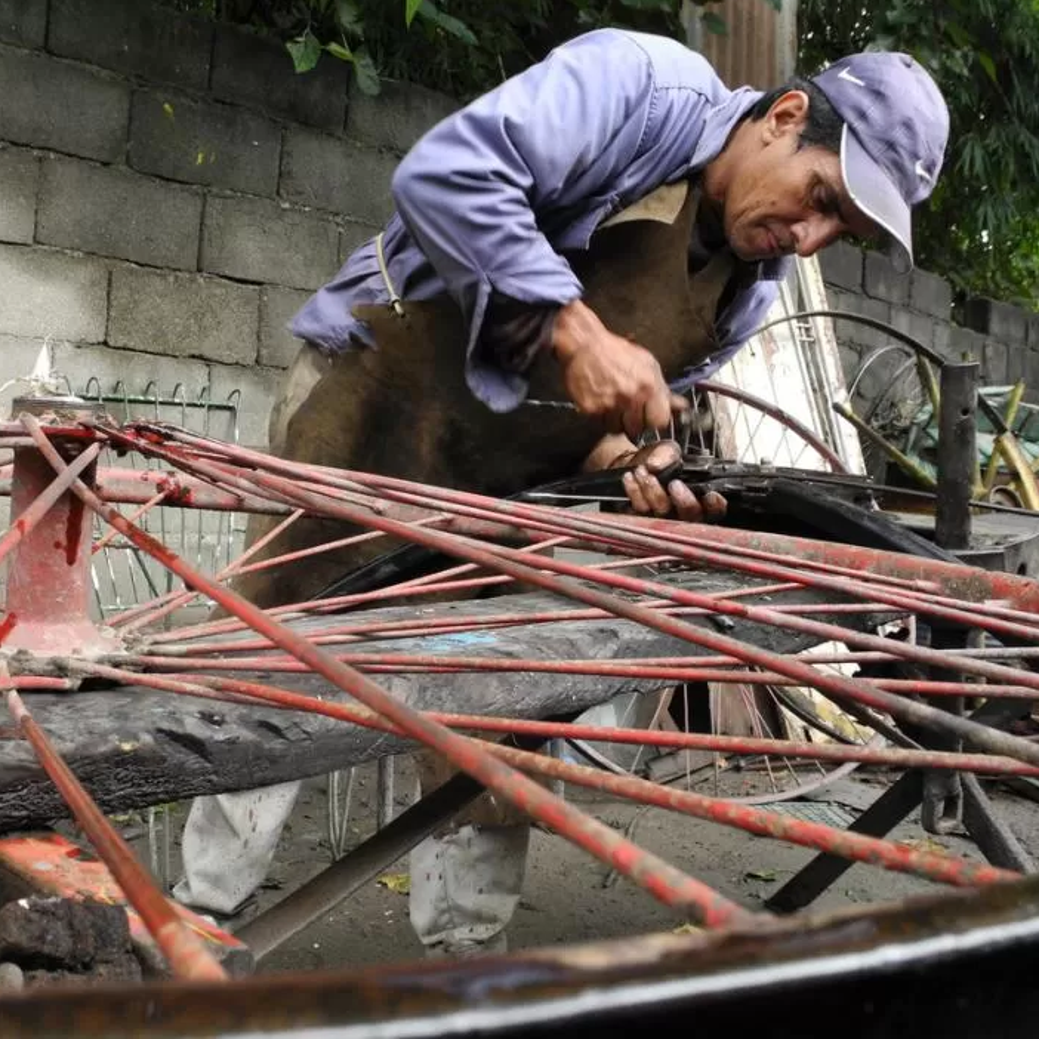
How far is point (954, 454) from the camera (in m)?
2.062
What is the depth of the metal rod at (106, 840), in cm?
55.0
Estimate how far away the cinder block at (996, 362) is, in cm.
754.7
